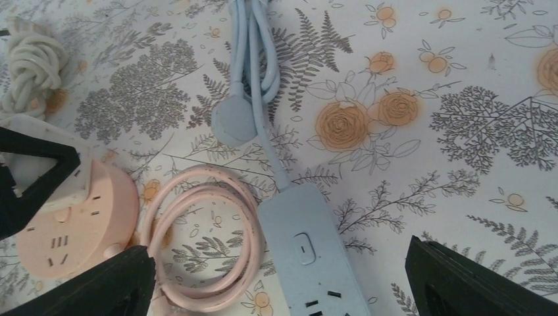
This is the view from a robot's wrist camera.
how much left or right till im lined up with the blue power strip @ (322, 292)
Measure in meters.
Right: 0.021 meters
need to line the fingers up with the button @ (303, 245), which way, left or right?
Right
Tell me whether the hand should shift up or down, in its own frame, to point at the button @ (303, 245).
Down
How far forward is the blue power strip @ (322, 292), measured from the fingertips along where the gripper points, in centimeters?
4.3 centimeters
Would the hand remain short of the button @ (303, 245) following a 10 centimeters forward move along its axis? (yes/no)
No
